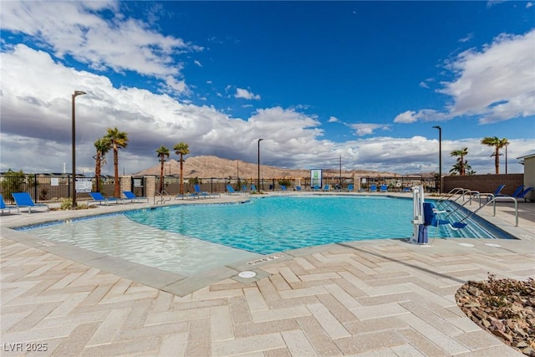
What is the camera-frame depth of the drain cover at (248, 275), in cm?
309.0
